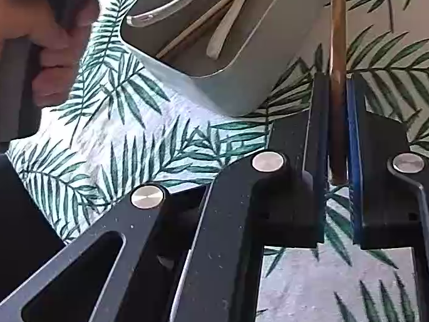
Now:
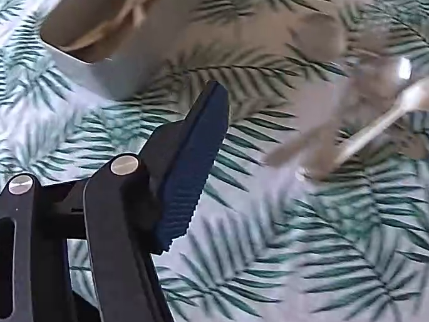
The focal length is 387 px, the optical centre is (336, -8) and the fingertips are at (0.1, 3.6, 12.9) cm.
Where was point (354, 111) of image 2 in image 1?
out of view
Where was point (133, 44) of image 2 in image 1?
[251, 38]
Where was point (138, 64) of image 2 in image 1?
[260, 66]
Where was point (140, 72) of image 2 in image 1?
[263, 78]
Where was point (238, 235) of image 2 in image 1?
[406, 303]
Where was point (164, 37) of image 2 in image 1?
[294, 27]
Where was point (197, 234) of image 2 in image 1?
[349, 303]
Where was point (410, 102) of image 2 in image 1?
out of view
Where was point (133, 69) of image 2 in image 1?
[253, 73]
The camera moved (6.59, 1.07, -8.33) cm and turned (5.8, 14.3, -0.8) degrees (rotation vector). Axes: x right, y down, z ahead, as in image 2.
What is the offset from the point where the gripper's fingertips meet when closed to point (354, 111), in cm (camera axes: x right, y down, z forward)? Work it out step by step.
Match in image 1: out of view, so can't triangulate
Depth by eye ~ 29.9 cm
Right of the camera ~ 1.4 cm
Down from the camera ~ 9.6 cm
From the fingertips = (right, down, depth) - fingertips = (1.4, 9.6, 29.9) - (0.1, 3.6, 12.9) = (1.3, 6.0, 17.0) cm
Between the fingers? no
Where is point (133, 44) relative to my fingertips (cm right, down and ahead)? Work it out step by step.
Match in image 1: (251, 38)
Lens distortion: too large to triangulate
Depth by eye ~ 29.2 cm
Right of the camera ~ -17.2 cm
Down from the camera ~ 4.4 cm
From the fingertips = (right, down, depth) - fingertips = (-17.2, 4.4, 29.2) - (0.1, 3.6, 12.9) = (-17.3, 0.8, 16.3) cm
Between the fingers? no
